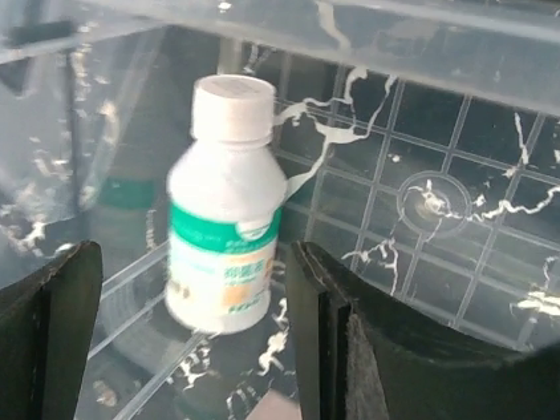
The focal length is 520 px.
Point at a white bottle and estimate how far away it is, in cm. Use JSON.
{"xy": [227, 185], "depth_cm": 19.0}
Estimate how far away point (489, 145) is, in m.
0.172
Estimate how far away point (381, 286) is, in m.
0.215
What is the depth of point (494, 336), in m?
0.196
